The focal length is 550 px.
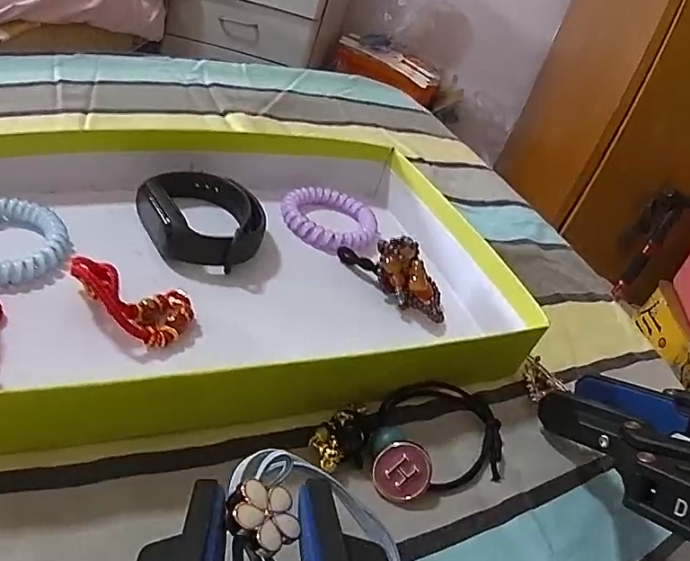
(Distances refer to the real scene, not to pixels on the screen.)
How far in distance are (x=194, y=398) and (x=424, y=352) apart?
3.30 inches

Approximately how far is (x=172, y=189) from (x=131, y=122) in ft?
0.34

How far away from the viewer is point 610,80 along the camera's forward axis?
3.137 feet

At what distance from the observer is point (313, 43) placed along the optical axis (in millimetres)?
1264

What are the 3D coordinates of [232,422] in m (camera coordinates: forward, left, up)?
(0.174, 0.037, -0.046)

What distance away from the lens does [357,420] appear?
187 millimetres

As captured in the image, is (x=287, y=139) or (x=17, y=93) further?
(x=17, y=93)

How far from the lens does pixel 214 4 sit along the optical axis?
122.0 cm

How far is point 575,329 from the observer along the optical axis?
12.16 inches

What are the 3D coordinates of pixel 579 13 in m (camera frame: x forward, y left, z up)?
(1.332, -0.679, 0.764)

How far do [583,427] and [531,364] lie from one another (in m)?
0.06

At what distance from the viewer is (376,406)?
20.6 cm

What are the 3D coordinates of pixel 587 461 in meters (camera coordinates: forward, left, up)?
(0.225, -0.113, -0.078)

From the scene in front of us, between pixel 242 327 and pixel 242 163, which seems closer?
pixel 242 327

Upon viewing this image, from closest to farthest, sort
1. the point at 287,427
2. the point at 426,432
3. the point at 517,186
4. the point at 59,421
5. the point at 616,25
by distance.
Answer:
the point at 59,421
the point at 287,427
the point at 426,432
the point at 616,25
the point at 517,186

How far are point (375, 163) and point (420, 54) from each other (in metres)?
1.50

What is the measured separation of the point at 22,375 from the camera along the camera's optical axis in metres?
0.16

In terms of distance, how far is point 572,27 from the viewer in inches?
53.54

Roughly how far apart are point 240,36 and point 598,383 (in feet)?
4.17

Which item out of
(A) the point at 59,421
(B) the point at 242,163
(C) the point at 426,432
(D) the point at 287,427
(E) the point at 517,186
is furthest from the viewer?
(E) the point at 517,186

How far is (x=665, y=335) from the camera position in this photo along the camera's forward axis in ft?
2.88

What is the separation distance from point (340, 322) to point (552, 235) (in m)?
0.23

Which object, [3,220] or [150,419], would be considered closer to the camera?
[150,419]
